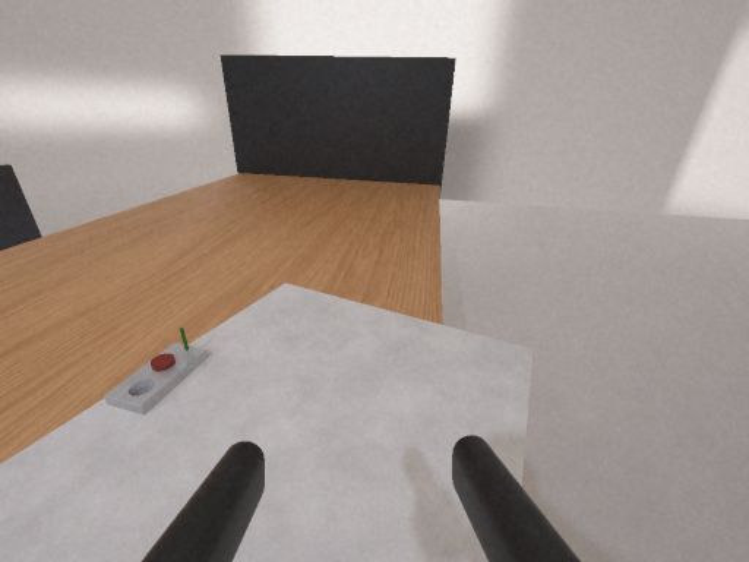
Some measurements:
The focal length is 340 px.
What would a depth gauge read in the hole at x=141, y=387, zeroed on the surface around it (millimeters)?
roughly 10 mm
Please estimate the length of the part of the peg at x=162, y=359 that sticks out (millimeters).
roughly 7 mm
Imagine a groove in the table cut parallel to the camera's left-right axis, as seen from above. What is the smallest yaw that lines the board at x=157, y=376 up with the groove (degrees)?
roughly 74°
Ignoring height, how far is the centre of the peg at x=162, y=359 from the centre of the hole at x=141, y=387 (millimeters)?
roughly 40 mm
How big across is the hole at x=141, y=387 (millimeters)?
roughly 26 mm
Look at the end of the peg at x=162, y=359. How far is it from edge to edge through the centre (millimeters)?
roughly 26 mm
